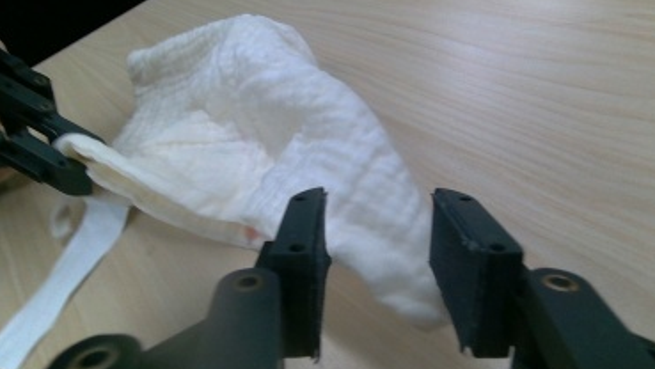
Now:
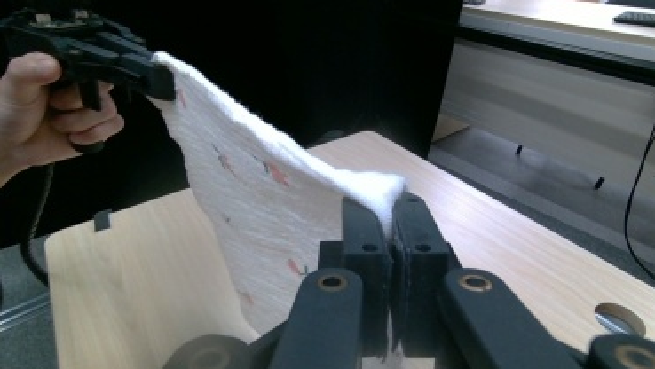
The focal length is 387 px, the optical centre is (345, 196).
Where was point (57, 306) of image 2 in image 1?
out of view
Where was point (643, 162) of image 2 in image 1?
out of view
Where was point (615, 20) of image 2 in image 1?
out of view
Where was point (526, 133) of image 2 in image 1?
out of view
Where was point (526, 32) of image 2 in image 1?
out of view
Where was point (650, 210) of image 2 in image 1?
out of view
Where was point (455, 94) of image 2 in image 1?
out of view
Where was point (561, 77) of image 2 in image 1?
out of view
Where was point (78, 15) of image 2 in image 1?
out of view
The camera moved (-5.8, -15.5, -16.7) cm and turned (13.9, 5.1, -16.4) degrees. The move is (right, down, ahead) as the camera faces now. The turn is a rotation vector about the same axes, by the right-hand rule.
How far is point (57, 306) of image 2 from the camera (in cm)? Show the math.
Same point in image 1: out of view, so can't triangulate
Depth by eye ≈ 45.1 cm
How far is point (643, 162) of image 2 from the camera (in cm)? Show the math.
Same point in image 1: out of view, so can't triangulate
Depth by eye ≈ 131.1 cm
